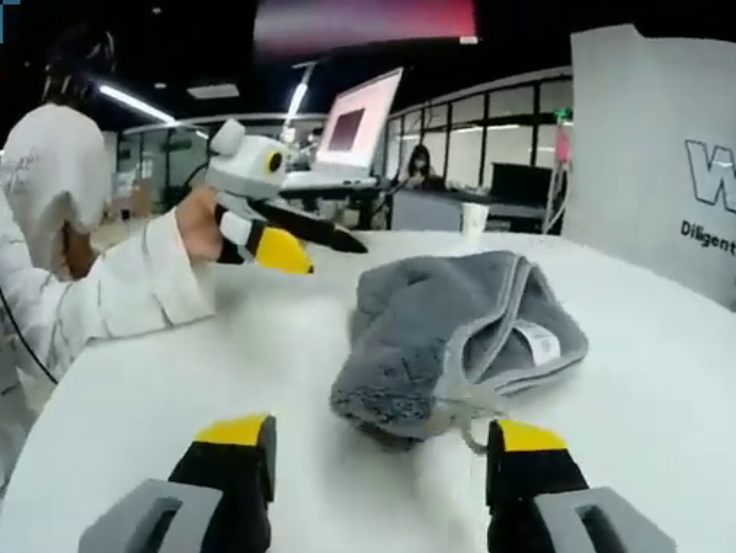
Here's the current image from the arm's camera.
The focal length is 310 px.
* **point (412,283) camera distance (inches):** 10.3
* **lens-to-point (320,540) distance (inches):** 4.0
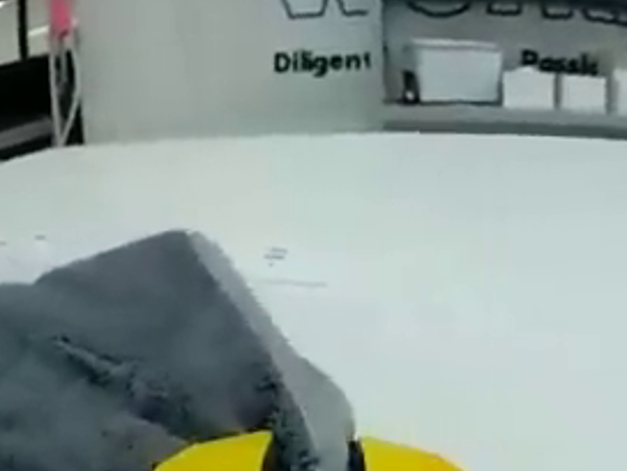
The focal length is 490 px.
* **point (547,414) camera distance (inches):** 5.9
* **lens-to-point (192,58) distance (inches):** 99.2
